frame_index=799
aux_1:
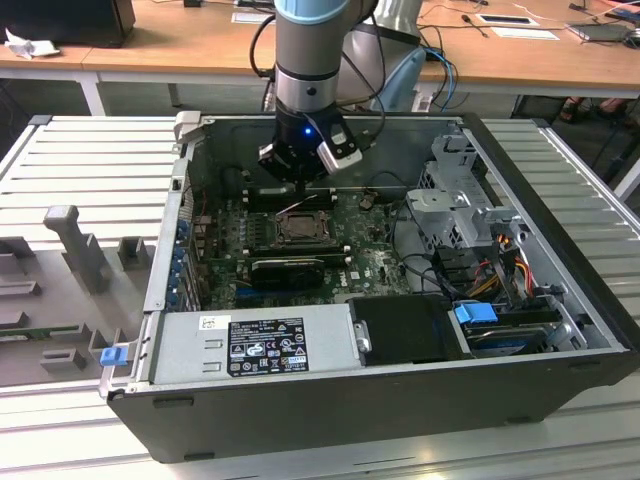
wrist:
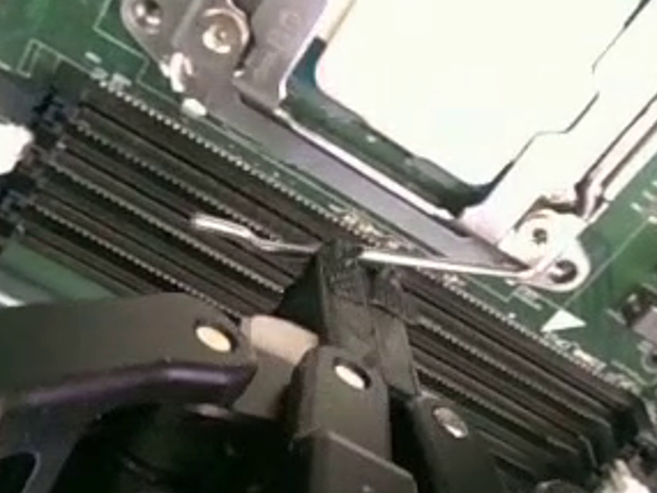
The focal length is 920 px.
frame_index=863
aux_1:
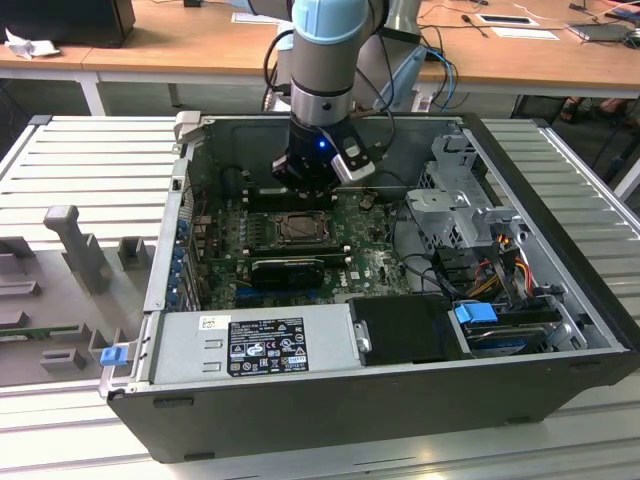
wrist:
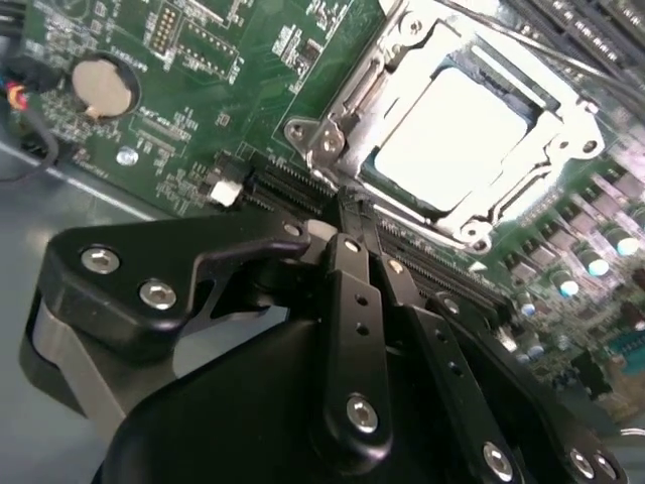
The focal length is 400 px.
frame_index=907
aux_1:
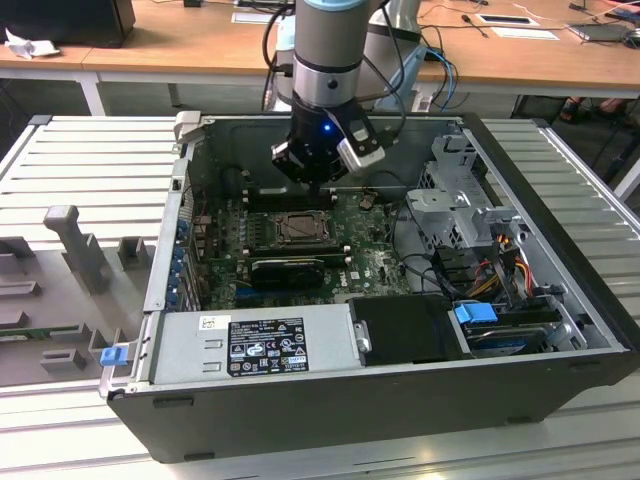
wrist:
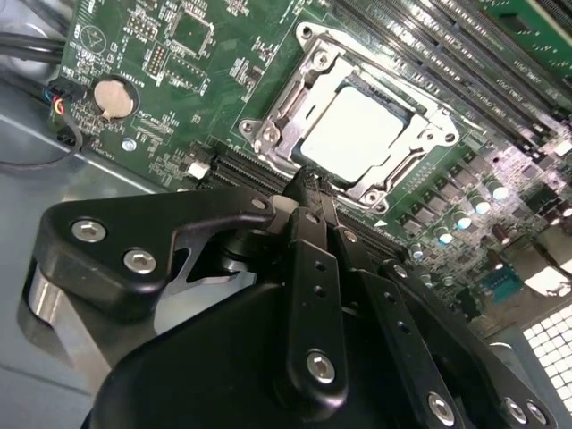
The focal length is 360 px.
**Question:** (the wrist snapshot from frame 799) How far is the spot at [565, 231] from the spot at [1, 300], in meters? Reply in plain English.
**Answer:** They're about 0.113 metres apart.

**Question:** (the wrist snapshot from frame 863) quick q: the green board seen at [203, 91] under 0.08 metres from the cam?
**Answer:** Nope.

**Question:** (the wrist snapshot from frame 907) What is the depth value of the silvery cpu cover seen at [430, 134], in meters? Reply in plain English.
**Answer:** 0.185 metres from the camera.

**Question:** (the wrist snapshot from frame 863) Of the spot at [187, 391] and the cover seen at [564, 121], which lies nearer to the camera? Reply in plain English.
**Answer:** The spot at [187, 391].

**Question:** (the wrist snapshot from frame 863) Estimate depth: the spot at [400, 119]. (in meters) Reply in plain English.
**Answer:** It's 0.139 metres away.

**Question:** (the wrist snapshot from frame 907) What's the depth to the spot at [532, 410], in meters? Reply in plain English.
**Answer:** Its depth is about 0.079 metres.

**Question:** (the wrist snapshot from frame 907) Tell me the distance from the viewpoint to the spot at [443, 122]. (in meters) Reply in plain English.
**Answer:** That's 0.184 metres.

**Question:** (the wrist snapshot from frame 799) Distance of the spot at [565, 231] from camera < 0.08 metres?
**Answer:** Nope.

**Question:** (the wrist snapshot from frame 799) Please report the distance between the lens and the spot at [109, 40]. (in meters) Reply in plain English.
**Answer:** The camera is 0.166 metres from the spot at [109, 40].

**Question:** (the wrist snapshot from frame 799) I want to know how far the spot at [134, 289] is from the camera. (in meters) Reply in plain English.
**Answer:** 0.187 metres.

